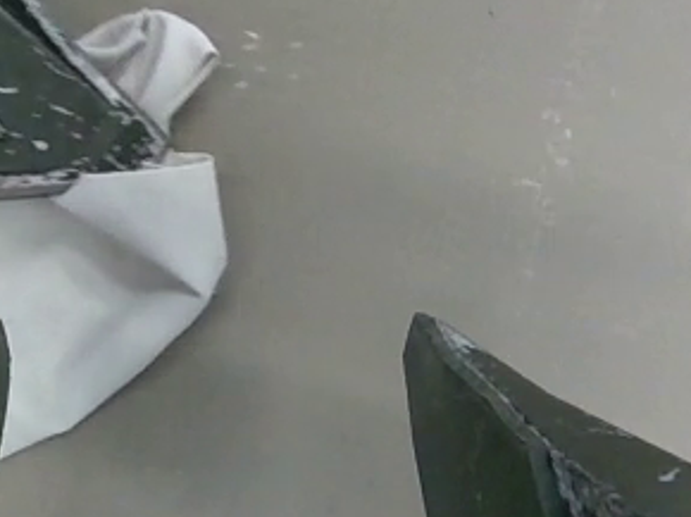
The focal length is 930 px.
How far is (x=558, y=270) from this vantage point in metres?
0.189

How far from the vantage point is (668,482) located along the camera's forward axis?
8.9cm

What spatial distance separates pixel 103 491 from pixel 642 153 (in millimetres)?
128

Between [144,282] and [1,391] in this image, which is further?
[144,282]

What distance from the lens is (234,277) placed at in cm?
19.6

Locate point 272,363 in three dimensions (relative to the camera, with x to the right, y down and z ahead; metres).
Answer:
(-0.015, 0.021, 0.192)

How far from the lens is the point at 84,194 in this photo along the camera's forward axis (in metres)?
0.177

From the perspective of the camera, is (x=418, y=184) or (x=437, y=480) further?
(x=418, y=184)

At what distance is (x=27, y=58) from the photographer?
0.166 metres

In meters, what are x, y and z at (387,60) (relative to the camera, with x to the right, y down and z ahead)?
(0.008, -0.042, 0.200)

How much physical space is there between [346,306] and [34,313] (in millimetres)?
69

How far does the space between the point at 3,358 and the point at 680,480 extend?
9.9cm

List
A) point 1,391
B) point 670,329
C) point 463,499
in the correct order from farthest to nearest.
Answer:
point 670,329, point 1,391, point 463,499

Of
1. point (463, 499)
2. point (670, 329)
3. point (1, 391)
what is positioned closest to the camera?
point (463, 499)

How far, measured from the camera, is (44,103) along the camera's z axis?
0.169 m

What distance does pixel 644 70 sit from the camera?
19.4cm

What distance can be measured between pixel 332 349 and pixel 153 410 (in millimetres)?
40

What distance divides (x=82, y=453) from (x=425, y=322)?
3.44 inches

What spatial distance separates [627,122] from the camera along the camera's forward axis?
0.192 m

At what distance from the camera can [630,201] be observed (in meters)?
0.190

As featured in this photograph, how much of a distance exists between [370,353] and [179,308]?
1.61 inches

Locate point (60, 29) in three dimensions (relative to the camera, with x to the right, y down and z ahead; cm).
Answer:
(-5.4, -4.3, 16.9)
